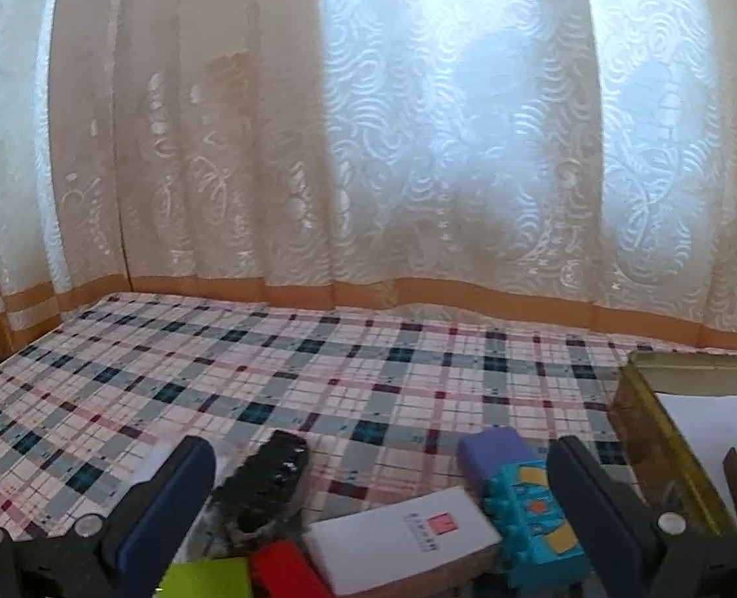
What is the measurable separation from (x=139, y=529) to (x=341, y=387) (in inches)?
9.73

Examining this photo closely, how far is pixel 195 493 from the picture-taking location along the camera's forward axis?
0.09m

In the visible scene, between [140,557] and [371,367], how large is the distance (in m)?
0.28

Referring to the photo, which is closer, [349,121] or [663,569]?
[663,569]

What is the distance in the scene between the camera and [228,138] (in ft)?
1.30

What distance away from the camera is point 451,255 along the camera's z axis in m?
0.41

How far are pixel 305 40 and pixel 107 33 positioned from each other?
30.6 cm

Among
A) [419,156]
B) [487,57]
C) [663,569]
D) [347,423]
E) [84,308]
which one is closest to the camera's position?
[663,569]

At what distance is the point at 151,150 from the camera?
416 mm

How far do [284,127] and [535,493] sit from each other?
36.9cm

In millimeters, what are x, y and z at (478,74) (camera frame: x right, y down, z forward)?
(105, -221, 338)

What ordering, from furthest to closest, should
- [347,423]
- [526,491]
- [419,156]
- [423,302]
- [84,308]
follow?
1. [84,308]
2. [423,302]
3. [419,156]
4. [347,423]
5. [526,491]

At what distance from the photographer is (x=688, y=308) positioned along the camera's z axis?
341 mm

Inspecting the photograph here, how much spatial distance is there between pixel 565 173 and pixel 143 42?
498 millimetres

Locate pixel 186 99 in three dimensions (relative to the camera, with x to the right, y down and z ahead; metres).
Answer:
(-0.207, -0.231, 0.384)

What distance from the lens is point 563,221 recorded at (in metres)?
0.35

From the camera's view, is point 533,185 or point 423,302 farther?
point 423,302

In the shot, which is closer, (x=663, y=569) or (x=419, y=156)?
(x=663, y=569)

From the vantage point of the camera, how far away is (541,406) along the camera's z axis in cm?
27.6

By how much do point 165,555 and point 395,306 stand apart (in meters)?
0.38

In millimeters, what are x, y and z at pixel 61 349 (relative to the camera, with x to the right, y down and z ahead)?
(-345, 50, 350)

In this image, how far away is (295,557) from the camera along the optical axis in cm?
13.5

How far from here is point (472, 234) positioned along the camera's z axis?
1.305ft
